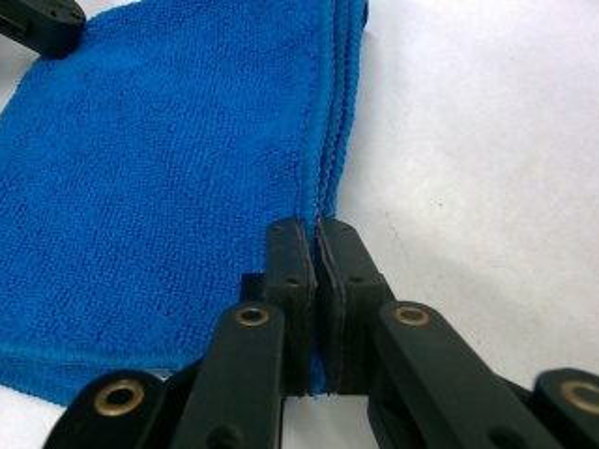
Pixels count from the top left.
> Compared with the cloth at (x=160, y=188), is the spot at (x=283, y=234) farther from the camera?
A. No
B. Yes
A
